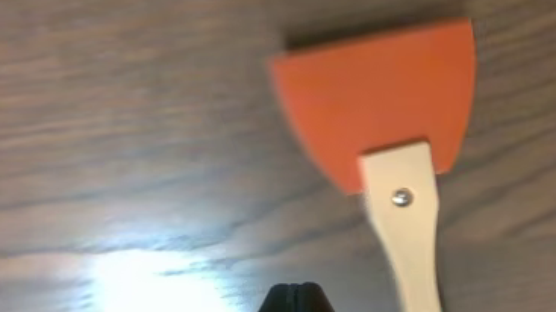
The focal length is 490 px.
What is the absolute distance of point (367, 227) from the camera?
0.260 meters

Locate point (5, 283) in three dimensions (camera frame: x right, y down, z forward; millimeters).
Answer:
(-145, 68, 267)

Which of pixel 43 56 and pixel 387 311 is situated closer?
pixel 43 56

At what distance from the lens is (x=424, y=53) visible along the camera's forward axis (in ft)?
0.712

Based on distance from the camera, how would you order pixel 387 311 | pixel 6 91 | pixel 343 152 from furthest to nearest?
pixel 387 311
pixel 6 91
pixel 343 152

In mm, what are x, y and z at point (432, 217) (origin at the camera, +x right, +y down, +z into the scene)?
(78, 31, 246)

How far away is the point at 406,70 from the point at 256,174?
0.300 ft

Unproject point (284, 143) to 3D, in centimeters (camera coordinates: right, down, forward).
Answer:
(0.3, -0.7, 25.1)

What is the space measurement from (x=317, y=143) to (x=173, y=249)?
0.099 meters

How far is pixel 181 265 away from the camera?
26.5 centimetres

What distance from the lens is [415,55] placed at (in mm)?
217

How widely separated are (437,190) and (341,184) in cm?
5.6

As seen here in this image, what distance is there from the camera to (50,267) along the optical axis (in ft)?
0.870

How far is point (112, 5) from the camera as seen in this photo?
0.784 ft

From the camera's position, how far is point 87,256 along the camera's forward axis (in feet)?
0.867

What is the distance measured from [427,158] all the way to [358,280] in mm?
81

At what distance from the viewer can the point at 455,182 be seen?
25.5cm

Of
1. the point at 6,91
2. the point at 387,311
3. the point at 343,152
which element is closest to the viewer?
the point at 343,152

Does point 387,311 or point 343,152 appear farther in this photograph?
point 387,311

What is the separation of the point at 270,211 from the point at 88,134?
0.100 m

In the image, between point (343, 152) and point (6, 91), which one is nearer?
point (343, 152)

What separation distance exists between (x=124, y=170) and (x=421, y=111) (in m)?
0.150

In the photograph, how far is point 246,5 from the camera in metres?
0.238
